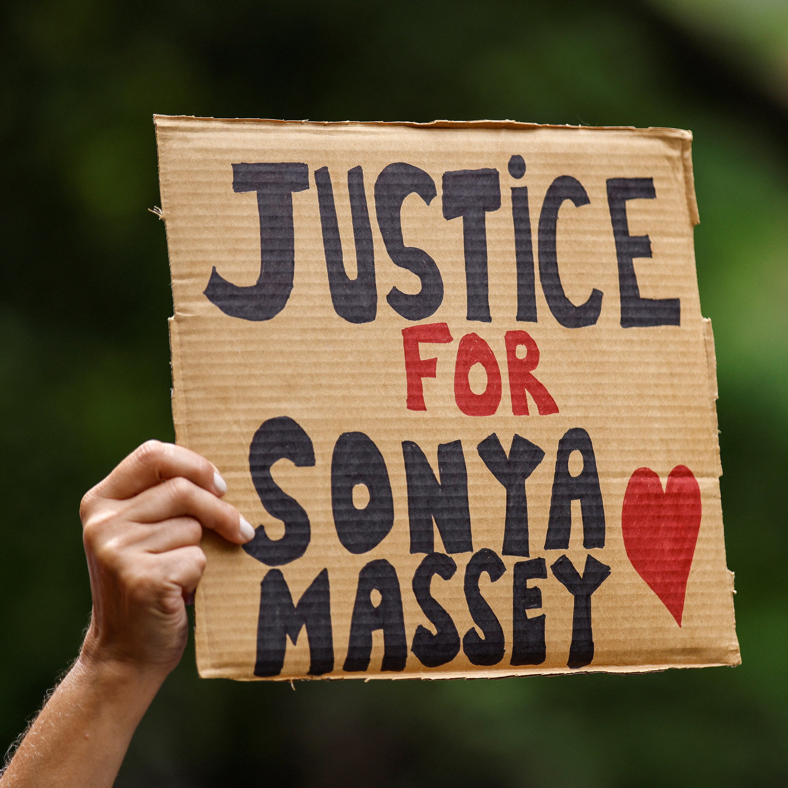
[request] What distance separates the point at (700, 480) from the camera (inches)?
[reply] 24.3 inches.
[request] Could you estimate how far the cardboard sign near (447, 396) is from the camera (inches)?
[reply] 23.7 inches.
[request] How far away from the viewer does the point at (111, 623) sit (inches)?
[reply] 23.2 inches.
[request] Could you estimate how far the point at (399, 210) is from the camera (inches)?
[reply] 24.1 inches.
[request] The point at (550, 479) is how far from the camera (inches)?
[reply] 23.7 inches.
